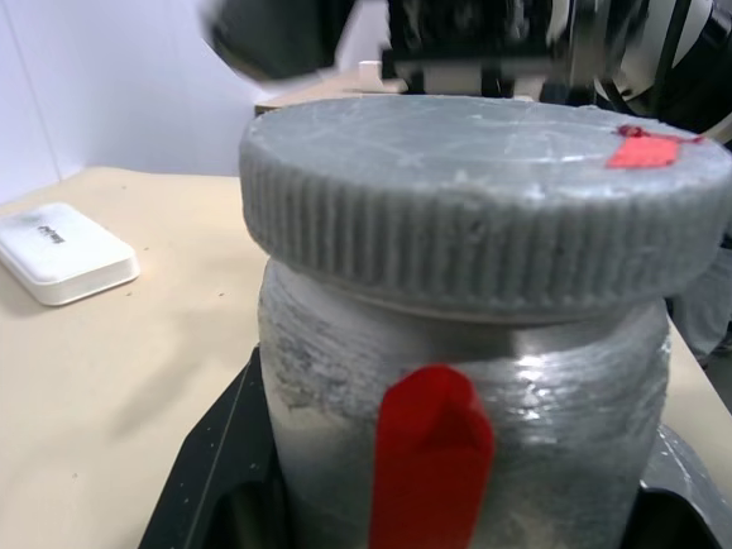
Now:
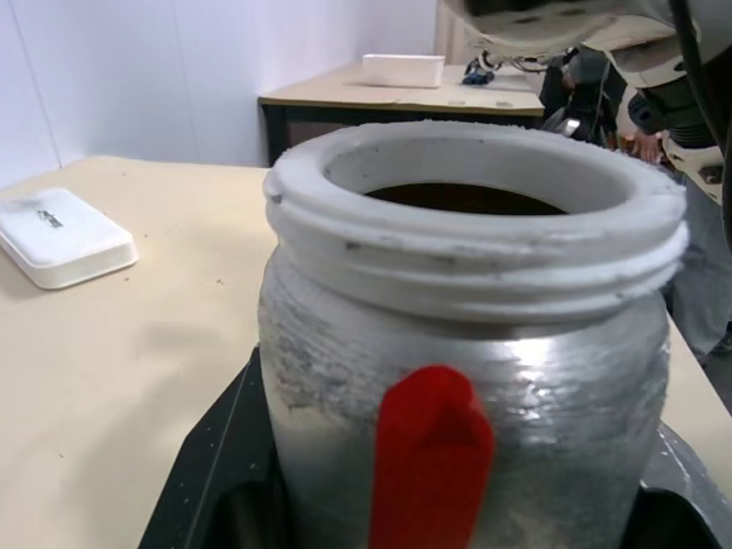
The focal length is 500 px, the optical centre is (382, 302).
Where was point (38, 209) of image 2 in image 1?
[39, 224]
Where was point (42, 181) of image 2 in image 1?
[42, 195]
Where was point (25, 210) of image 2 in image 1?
[26, 226]
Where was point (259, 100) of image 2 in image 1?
[256, 109]
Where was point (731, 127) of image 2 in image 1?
moved
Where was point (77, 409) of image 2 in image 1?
[82, 426]
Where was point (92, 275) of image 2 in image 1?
[94, 290]
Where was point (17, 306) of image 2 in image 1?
[19, 323]
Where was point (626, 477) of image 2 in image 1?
on the gripper
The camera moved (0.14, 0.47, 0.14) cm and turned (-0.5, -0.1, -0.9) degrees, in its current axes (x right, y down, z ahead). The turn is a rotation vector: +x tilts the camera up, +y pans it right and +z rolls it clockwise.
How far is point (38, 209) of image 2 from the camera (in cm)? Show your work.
Match in image 1: (39, 224)
Lens distortion: small
Corrected for the turn = (39, 224) rotated by (0.5, 0.1, 0.9) degrees = (41, 214)
Disparity in y = 214 - 209 = 5 px, too small to triangulate
Estimated depth ≈ 42.7 cm
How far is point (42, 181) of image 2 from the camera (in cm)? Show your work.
Match in image 1: (42, 195)
Lens distortion: small
Corrected for the turn = (42, 195) rotated by (0.5, 0.1, 0.9) degrees = (44, 185)
Disparity in y = 185 - 181 = 4 px, too small to triangulate
Estimated depth ≈ 58.1 cm
